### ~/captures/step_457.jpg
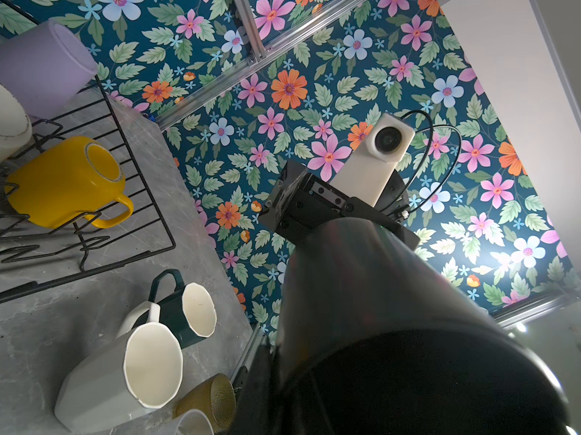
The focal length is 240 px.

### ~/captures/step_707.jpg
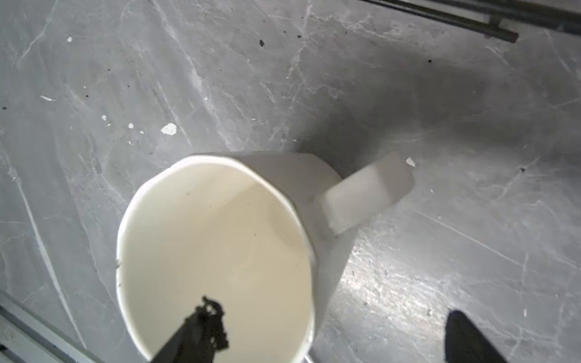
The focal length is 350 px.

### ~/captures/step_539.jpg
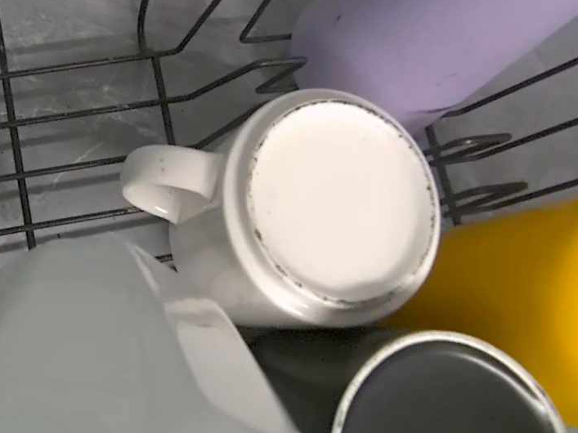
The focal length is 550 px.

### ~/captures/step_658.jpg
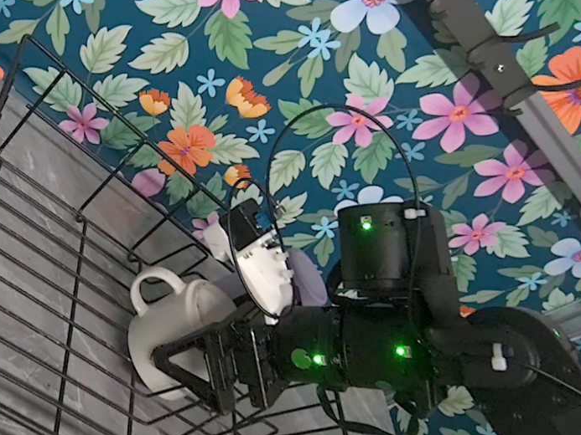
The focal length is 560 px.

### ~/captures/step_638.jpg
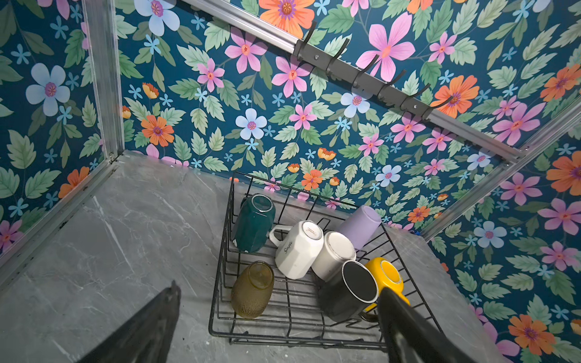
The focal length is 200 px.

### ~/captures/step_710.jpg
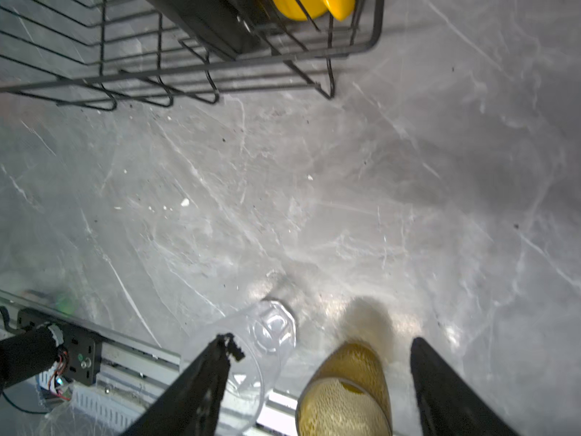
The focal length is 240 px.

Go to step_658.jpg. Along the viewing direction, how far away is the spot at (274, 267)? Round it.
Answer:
50 centimeters
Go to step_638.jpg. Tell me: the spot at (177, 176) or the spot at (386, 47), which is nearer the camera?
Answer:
The spot at (386, 47)
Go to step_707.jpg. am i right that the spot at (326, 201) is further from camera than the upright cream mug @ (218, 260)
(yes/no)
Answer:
No
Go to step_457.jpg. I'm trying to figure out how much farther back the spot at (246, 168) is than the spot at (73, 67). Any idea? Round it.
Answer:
53 centimeters
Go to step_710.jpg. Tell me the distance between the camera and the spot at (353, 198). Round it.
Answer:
25 centimeters
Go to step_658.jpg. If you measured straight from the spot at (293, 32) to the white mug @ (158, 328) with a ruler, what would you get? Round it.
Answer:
35 centimeters
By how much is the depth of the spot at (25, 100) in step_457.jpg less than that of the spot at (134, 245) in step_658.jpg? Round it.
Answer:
36 centimeters
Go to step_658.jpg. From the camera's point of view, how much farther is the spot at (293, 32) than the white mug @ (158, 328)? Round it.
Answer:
15 centimeters
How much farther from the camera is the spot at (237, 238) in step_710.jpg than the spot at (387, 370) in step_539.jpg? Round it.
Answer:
12 centimeters
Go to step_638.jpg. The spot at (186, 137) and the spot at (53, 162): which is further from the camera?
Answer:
The spot at (186, 137)
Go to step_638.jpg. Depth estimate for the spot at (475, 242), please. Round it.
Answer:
73 centimeters
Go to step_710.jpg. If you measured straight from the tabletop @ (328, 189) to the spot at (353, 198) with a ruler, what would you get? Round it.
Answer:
3 centimeters
